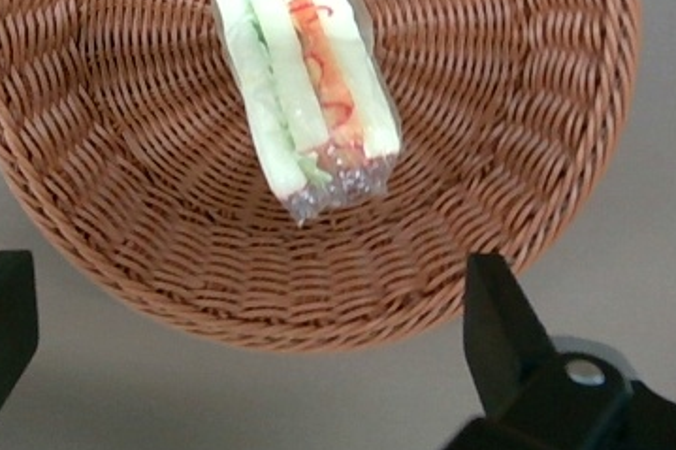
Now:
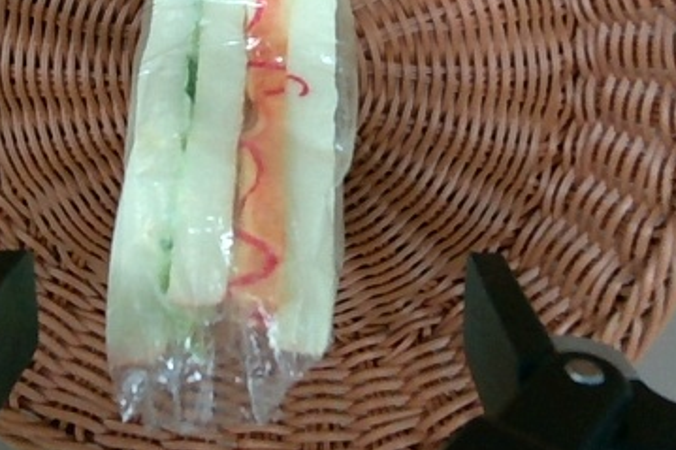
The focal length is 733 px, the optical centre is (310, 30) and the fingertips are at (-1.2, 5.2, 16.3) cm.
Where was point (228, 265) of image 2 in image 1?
[324, 121]
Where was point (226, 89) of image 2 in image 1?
[283, 30]
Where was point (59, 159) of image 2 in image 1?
[187, 146]
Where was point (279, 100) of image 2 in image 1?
[317, 23]
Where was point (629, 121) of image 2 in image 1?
[565, 43]
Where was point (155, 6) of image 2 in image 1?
[218, 1]
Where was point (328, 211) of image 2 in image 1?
[370, 71]
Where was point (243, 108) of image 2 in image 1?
[297, 36]
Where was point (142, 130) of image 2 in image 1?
[242, 71]
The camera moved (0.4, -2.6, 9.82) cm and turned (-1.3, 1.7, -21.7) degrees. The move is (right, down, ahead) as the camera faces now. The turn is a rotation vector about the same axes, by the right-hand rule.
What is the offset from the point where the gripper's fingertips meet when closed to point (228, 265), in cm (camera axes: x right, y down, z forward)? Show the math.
Match in image 1: (324, 121)
Lens distortion: small
With the camera's turn undone = (324, 121) rotated by (1.3, -1.7, 21.7) degrees = (271, 99)
Parallax in y = 99 - 265 = -166 px
Pixels from centre = 99 - 30 = 69 px
Depth = (focal length * move down - pixels from centre * move ahead) / parallax = (733 * (-2.6) - 69 * 9.82) / (-166) = (-1905.8 - 677.58) / (-166) = -2583.38 / (-166) = 15.6 cm
Right of the camera = (x - centre x) * depth / focal length = (228 - 310) * 15.6 / 733 = -1.7 cm
Down from the camera = (y - centre y) * depth / focal length = (265 - 30) * 15.6 / 733 = 5.0 cm
Offset = (right, down, depth) - fingertips = (-1.7, 5.0, 15.6) - (-1.2, 5.2, 16.3) = (-0.5, -0.2, -0.7) cm
Between the fingers? yes
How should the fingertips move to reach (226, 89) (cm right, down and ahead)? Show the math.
Match in image 1: (283, 30)
Lens distortion: small
With the camera's turn undone = (283, 30) rotated by (1.3, -1.7, 21.7) degrees = (267, 0)
Parallax in y = 0 - 89 = -89 px
Pixels from centre = 0 - 30 = -30 px
Depth = (focal length * move down - pixels from centre * move ahead) / parallax = (733 * (-2.6) - (-30) * 9.82) / (-89) = (-1905.8 - (-294.6)) / (-89) = -1611.2 / (-89) = 18.1 cm
Right of the camera = (x - centre x) * depth / focal length = (226 - 310) * 18.1 / 733 = -2.1 cm
Down from the camera = (y - centre y) * depth / focal length = (89 - 30) * 18.1 / 733 = 1.5 cm
Offset = (right, down, depth) - fingertips = (-2.1, 1.5, 18.1) - (-1.2, 5.2, 16.3) = (-0.9, -3.7, 1.8) cm
Between the fingers? no
